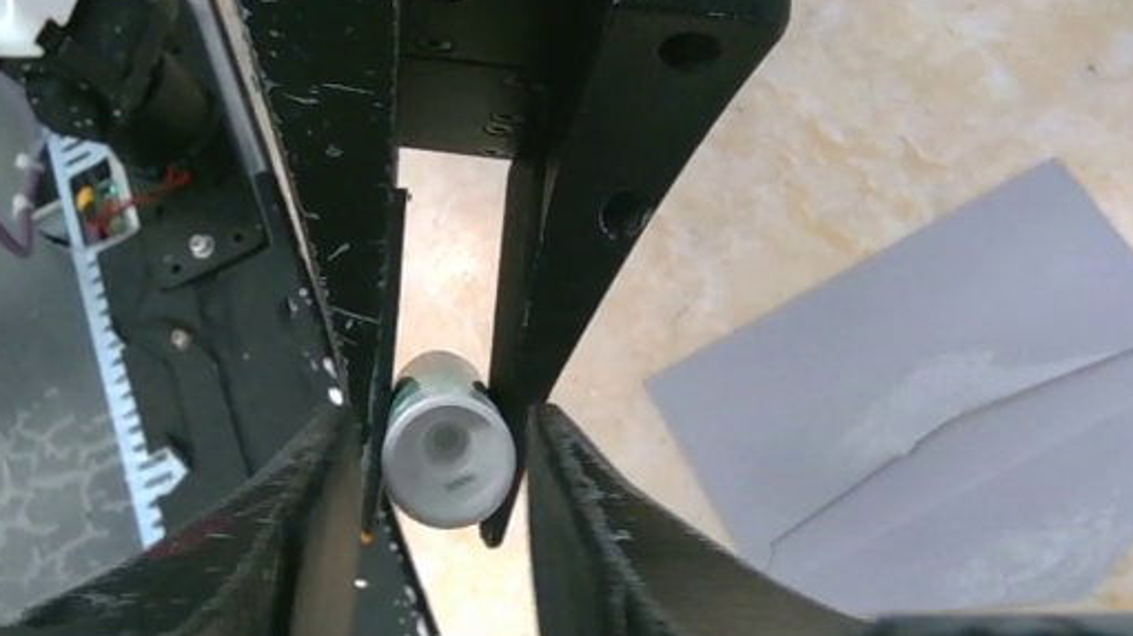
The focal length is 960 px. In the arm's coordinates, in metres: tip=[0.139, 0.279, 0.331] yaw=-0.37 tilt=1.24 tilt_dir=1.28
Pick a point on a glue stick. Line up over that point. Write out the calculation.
Glue stick: at (451, 439)
Where the gripper would land: (442, 428)
Gap right in the picture ≈ 0.003 m
Gap up in the picture ≈ -0.004 m
Picture right, in the arm's axes = (cos(yaw), sin(yaw)) = (cos(-0.37), sin(-0.37)) = (0.932, -0.362)
Picture up, in the arm's axes = (-sin(yaw), cos(yaw)) = (0.362, 0.932)
Move = gap right × picture right + gap up × picture up = 0.003 × (0.932, -0.362) + (-0.004) × (0.362, 0.932) = (0.001, -0.005) m
Target = tip + move = (0.139, 0.279) + (0.001, -0.005) = (0.140, 0.274) m
Length of the move = √(0.001² + (-0.005)²) = 0.005 m
Already lined up (within 0.02 m)? 0.005 < 0.02, so yes
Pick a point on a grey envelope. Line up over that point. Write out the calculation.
Grey envelope: at (954, 422)
Where the gripper would land: (442, 428)
Gap right in the picture ≈ 0.154 m
Gap up in the picture ≈ 0.066 m
Picture right, in the arm's axes = (cos(yaw), sin(yaw)) = (cos(-0.37), sin(-0.37)) = (0.932, -0.362)
Picture up, in the arm's axes = (-sin(yaw), cos(yaw)) = (0.362, 0.932)
Move = gap right × picture right + gap up × picture up = 0.154 × (0.932, -0.362) + 0.066 × (0.362, 0.932) = (0.167, 0.006) m
Target = tip + move = (0.139, 0.279) + (0.167, 0.006) = (0.306, 0.285) m
Length of the move = √(0.167² + 0.006²) = 0.167 m
Already lined up (within 0.02 m)? 0.167 ≥ 0.02, so no
